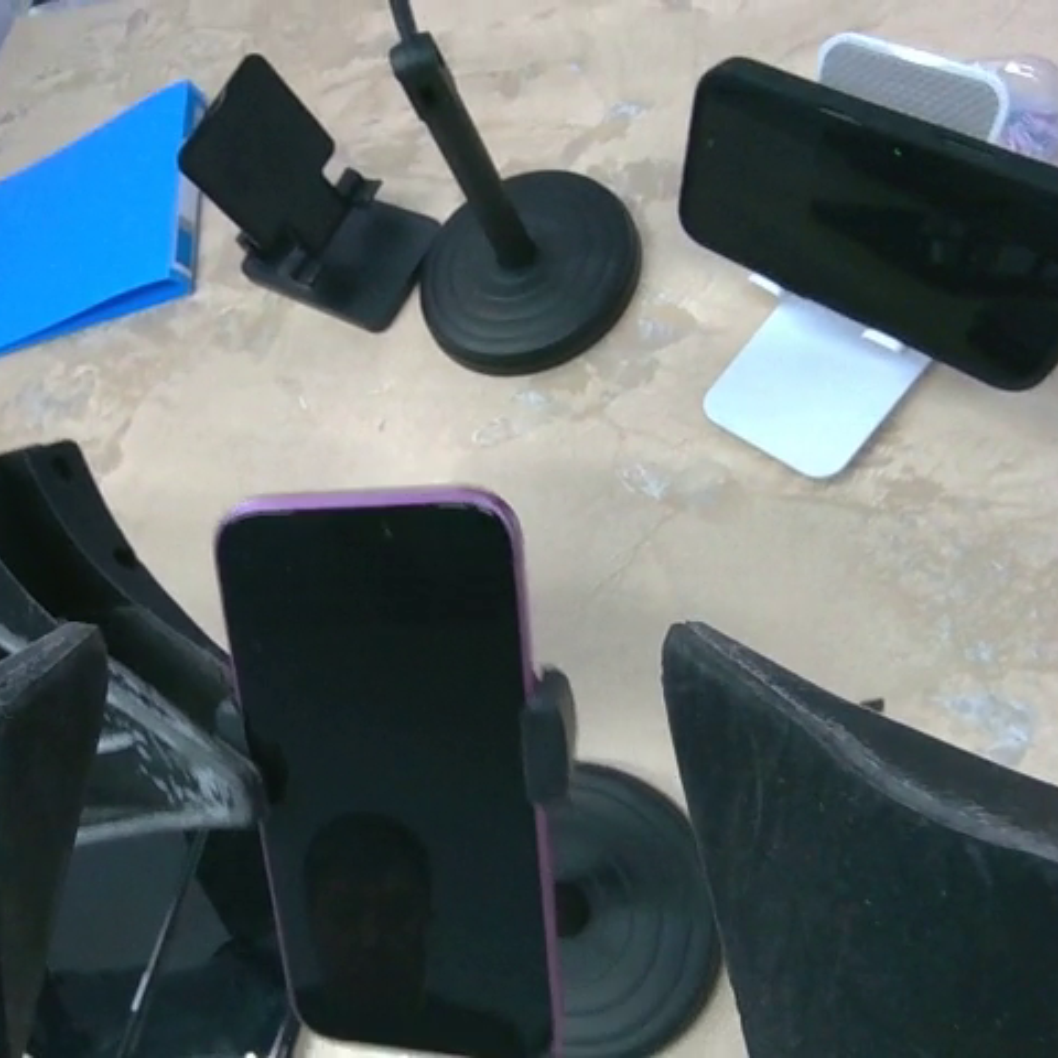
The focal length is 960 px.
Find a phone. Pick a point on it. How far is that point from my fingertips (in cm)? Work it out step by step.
Where the fingertips would meet: at (384, 642), depth: about 15.0 cm
Phone: at (951, 241), depth: about 31.0 cm
Ahead = object depth - fingertip depth = 31.0 - 15.0 = 16.0 cm
Right of the fingertips: about 18.3 cm
Down from the fingertips: about -11.4 cm
Total distance = sqrt(ahead^2 + right^2 + down^2) = sqrt(16.0^2 + 18.3^2 + (-11.4)^2) = 26.8 cm
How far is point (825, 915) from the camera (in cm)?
9.5
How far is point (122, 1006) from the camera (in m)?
0.433
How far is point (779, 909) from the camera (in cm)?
10.7
